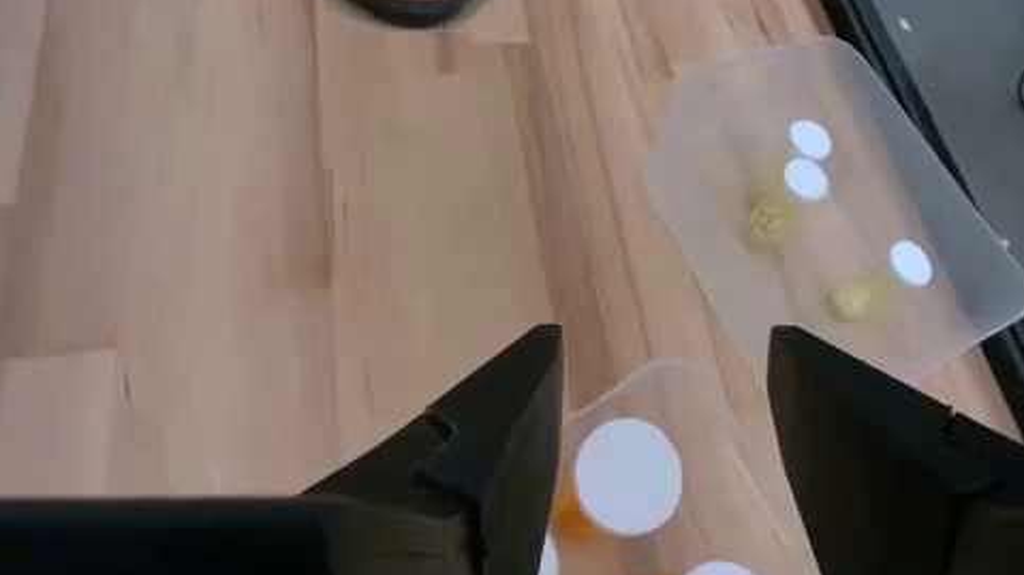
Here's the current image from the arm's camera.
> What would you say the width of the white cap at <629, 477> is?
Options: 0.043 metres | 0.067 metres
0.043 metres
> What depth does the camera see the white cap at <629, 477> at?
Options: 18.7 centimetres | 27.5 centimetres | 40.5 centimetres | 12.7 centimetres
27.5 centimetres
